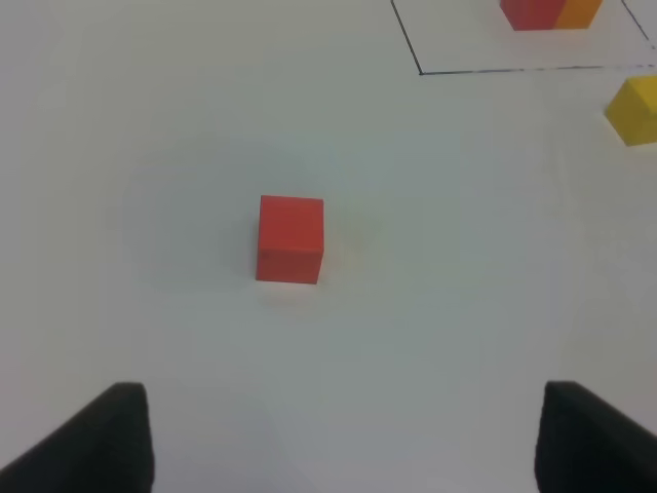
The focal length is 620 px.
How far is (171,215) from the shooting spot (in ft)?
1.377

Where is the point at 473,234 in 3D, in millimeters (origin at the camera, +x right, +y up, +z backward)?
(100, 11, -446)

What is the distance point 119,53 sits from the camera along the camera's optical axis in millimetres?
499

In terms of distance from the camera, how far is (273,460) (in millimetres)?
339

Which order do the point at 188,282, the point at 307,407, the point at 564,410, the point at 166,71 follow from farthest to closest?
1. the point at 166,71
2. the point at 188,282
3. the point at 307,407
4. the point at 564,410

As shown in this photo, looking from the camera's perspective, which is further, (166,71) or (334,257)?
(166,71)

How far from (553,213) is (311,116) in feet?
0.653

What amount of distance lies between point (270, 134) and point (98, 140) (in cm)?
12.3

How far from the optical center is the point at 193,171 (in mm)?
444

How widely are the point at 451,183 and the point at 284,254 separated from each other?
16.2cm

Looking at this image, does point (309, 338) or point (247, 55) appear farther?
point (247, 55)

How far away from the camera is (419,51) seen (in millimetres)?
553

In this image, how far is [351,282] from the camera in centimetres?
40.9

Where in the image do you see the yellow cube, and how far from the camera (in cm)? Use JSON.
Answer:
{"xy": [634, 110], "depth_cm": 51.3}

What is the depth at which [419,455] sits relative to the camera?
1.155 ft

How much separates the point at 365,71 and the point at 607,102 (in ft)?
0.701

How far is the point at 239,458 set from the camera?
0.337m

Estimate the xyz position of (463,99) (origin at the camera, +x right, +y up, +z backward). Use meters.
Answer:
(0.109, 0.127, -0.526)
